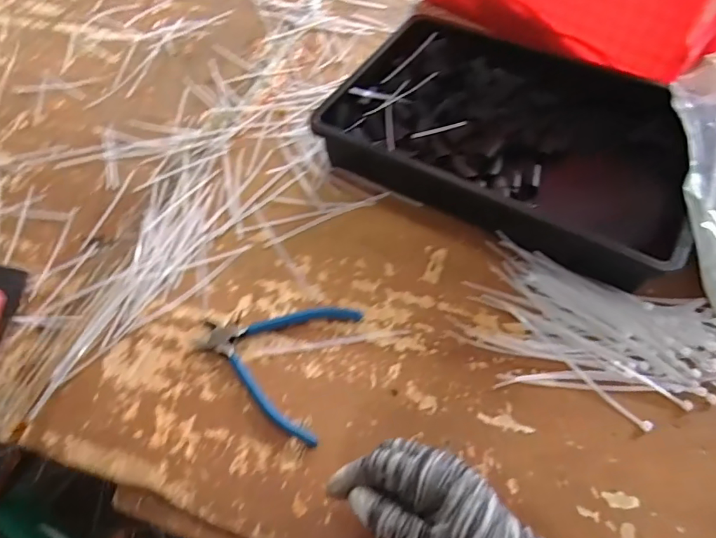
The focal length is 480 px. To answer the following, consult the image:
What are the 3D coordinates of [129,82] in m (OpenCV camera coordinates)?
(-0.309, -0.251, 0.640)

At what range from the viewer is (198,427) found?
1.290 feet

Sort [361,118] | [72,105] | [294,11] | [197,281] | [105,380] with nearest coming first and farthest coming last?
[105,380], [197,281], [361,118], [72,105], [294,11]

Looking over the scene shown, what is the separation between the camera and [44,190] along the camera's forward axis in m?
0.535

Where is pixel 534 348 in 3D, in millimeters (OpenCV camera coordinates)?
(152, 68, 415)

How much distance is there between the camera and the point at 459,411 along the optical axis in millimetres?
395

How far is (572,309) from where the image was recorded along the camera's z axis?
42.8 cm

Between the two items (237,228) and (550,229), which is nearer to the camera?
(550,229)

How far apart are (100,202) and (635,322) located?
544mm

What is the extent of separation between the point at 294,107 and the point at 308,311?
292 mm

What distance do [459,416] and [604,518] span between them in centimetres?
12.1

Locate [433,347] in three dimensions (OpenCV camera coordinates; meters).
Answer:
(0.067, 0.070, 0.425)

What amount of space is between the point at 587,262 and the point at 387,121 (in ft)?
0.818

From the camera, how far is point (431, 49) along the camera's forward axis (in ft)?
1.919

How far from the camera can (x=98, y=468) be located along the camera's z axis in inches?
14.89

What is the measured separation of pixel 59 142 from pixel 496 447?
596 mm

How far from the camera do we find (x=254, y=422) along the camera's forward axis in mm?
394

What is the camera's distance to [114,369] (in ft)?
1.382

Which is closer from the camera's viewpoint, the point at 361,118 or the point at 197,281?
the point at 197,281

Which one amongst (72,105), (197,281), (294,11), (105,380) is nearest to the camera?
(105,380)

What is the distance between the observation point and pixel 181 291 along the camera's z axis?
464 millimetres

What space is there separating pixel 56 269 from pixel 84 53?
386 mm

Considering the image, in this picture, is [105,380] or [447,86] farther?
[447,86]
